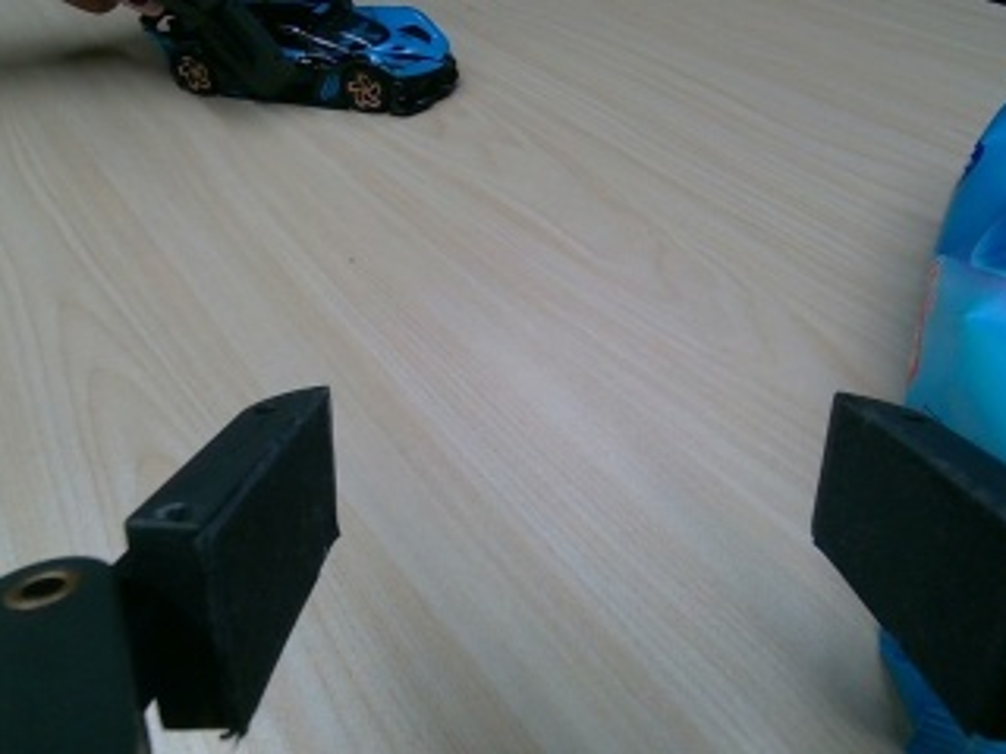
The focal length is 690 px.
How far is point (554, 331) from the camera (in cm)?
22.1
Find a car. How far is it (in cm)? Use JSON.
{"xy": [359, 54], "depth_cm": 31.7}
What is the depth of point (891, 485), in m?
0.084
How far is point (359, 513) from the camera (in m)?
0.176
